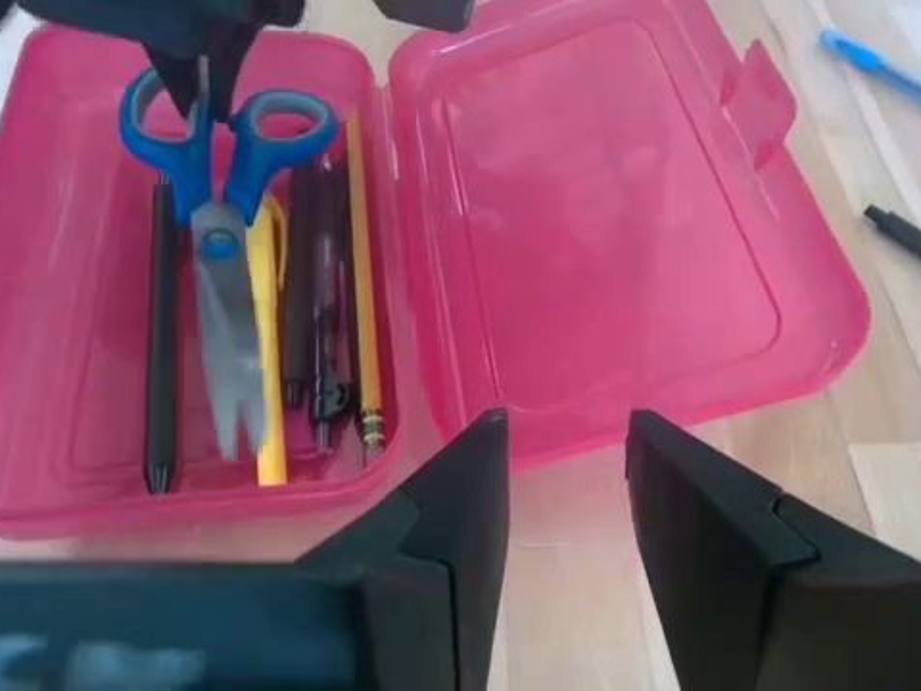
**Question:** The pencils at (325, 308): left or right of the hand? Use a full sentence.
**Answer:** The side of the gripper that the pencils at (325, 308) is on is the left.

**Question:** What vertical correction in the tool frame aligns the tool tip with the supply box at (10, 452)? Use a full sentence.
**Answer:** Seen from the wrist camera, the supply box at (10, 452) sits off the gripper axis vertically, at 49 mm down.

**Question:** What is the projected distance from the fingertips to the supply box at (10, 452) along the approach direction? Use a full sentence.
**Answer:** Along the gripper's pointing direction, the supply box at (10, 452) lies ahead of the fingertips by 84 mm.

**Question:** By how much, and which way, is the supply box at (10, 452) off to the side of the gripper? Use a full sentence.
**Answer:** To line the gripper up with the supply box at (10, 452), it needs to move 177 mm to the left.

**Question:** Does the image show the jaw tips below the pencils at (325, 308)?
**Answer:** Yes.

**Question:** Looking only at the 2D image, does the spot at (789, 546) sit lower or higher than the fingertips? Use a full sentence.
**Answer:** The spot at (789, 546) is lower in the 2D image.

